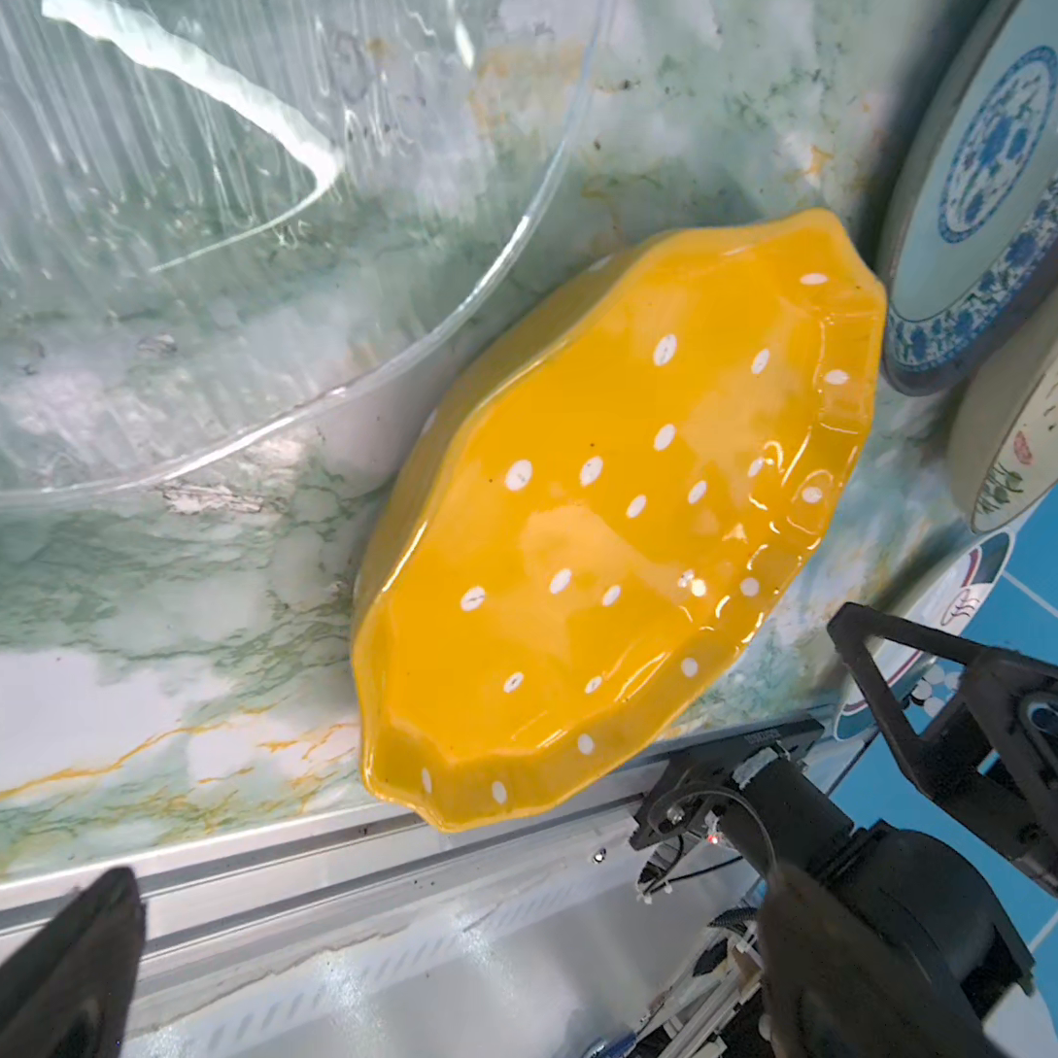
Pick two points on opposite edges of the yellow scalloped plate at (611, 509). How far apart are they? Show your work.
Real size ≈ 17.5 cm
Edge pixels: (398, 802), (814, 211)
Size in pixels = √((814 - 398)² + (802 - 211)²) = 723 px
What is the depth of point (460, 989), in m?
0.37
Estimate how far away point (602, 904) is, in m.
0.44
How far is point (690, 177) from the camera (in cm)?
15.8
